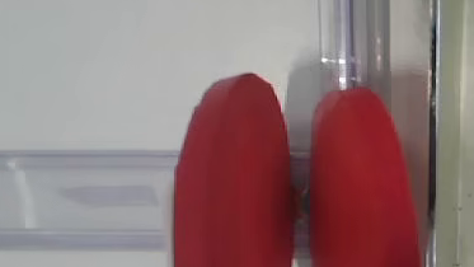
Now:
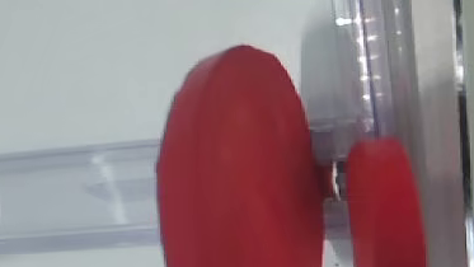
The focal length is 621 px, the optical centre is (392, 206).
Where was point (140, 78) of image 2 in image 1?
[131, 93]
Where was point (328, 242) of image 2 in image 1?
[295, 260]
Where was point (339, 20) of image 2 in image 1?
[325, 60]
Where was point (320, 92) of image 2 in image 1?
[300, 122]
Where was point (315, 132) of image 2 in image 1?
[294, 158]
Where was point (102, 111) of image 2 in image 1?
[88, 120]
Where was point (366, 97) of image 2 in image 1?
hidden
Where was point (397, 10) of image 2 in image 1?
[379, 57]
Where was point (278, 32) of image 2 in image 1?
[269, 65]
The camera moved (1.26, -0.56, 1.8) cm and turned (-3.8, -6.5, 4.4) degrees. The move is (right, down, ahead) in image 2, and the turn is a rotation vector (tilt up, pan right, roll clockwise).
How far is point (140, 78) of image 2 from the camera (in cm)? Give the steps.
Match in image 1: (131, 93)
Lens distortion: small
With the camera's turn undone = (131, 93) rotated by (3.8, 6.5, -4.4) degrees = (199, 73)
Disparity in x = 199 - 140 = 59 px
Pixels from centre = 199 - 392 = -193 px
Depth = (focal length × move right - pixels from centre × move ahead) / disparity = (621 × 1.26 - (-193) × 1.8) / 59 = (782.46 - (-347.4)) / 59 = 1129.86 / 59 = 19.2 cm
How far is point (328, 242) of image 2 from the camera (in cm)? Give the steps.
Match in image 1: (295, 260)
Lens distortion: small
With the camera's turn undone = (295, 260) rotated by (3.8, 6.5, -4.4) degrees = (369, 223)
Disparity in x = 369 - 328 = 41 px
Pixels from centre = 369 - 392 = -23 px
Depth = (focal length × move right - pixels from centre × move ahead) / disparity = (621 × 1.26 - (-23) × 1.8) / 41 = (782.46 - (-41.4)) / 41 = 823.86 / 41 = 20.1 cm
